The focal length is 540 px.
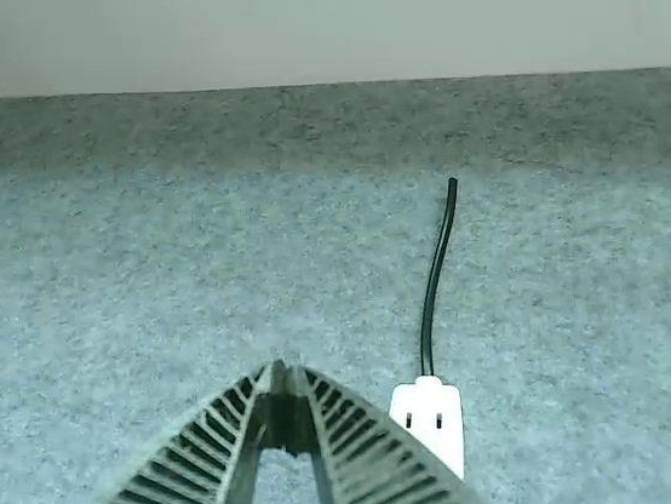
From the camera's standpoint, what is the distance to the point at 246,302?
0.939 ft

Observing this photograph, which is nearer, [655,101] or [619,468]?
[619,468]

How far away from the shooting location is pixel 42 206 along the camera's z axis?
0.374m

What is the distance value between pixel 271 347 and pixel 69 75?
38.4 centimetres

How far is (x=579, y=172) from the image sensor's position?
0.308 metres

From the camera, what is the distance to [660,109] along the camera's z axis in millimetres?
332

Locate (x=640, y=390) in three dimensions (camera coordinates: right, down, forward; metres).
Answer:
(0.122, 0.056, 0.220)

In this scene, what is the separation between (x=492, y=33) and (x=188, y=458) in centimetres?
36.7

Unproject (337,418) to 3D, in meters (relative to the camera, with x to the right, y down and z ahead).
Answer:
(0.000, 0.032, 0.104)

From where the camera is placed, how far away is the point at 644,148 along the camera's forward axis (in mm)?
313

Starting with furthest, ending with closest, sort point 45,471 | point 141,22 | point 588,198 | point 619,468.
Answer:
point 141,22, point 588,198, point 45,471, point 619,468

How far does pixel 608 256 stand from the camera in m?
0.267

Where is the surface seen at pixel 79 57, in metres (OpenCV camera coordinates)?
(-0.227, -0.172, 0.490)

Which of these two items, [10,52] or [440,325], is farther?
[10,52]

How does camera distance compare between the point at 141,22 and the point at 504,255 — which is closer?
the point at 504,255

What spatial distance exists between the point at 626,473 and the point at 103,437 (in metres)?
0.218

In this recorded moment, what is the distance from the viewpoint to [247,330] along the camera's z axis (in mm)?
274

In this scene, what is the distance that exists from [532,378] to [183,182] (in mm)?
250

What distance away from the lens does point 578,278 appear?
0.262 m

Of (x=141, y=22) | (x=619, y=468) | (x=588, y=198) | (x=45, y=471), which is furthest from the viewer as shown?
(x=141, y=22)

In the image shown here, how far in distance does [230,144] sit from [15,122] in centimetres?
21.2

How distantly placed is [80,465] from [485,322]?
0.193m

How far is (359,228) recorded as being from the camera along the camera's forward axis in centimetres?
30.8
